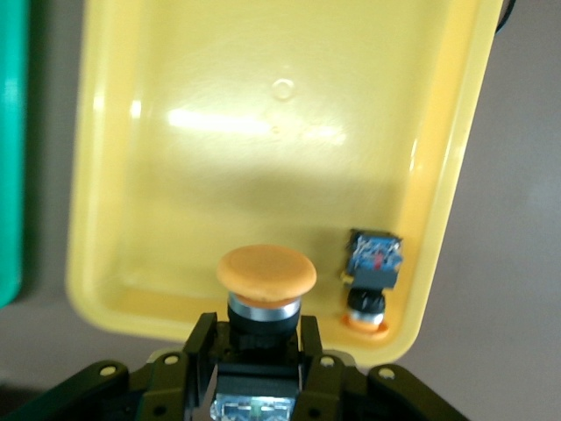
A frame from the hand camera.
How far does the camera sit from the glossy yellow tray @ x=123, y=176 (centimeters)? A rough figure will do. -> 26 centimeters
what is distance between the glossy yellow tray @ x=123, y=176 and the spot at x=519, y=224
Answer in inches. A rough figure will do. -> 13 inches
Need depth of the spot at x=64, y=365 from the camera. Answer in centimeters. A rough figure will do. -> 29 centimeters
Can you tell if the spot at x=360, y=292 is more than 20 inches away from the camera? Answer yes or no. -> No
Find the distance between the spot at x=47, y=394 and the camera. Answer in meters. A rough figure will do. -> 0.10 meters
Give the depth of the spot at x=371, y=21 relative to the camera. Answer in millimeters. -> 247 millimeters
